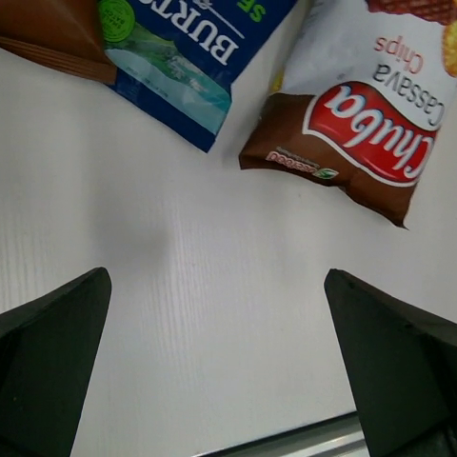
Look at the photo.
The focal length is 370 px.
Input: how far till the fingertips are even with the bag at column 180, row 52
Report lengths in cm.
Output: 18.7cm.
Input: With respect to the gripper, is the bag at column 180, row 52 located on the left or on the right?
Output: Left.
